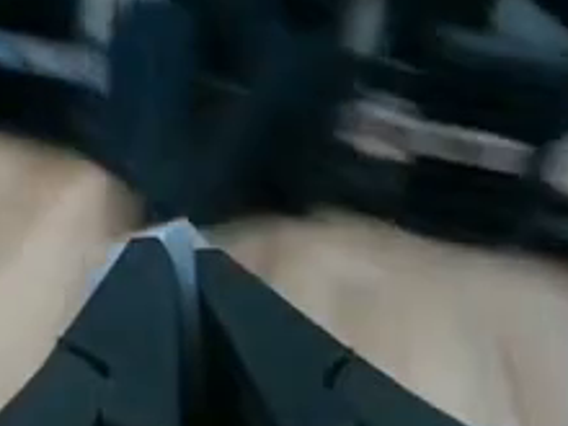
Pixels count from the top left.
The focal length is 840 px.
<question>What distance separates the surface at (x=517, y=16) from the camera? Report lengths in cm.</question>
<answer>94.6 cm</answer>
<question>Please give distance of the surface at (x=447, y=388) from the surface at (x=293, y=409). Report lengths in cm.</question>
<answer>39.3 cm</answer>
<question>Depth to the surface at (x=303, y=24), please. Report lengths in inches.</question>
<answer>9.8 in</answer>
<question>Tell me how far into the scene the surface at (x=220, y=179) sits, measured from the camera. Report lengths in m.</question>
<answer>0.225 m</answer>
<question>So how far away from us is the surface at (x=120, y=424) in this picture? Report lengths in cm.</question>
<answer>6.2 cm</answer>
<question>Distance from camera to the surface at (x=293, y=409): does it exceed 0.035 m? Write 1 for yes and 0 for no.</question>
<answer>1</answer>
